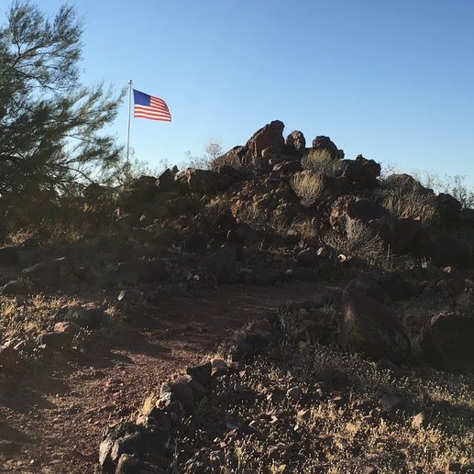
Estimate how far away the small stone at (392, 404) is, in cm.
569.3
